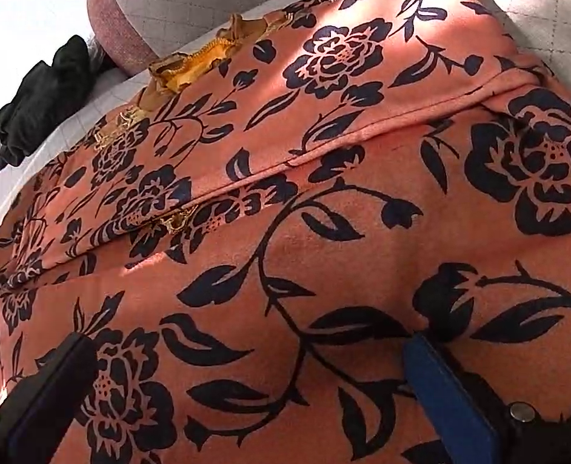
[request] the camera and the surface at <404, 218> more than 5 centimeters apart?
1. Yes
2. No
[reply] 1.
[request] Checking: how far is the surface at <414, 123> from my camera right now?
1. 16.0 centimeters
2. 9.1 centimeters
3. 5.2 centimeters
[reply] 1.
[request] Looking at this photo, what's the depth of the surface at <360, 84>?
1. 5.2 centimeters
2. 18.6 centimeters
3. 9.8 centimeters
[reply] 2.
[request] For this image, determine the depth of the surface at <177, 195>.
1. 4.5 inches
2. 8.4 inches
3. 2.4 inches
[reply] 2.
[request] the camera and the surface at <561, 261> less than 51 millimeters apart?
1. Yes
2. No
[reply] 2.
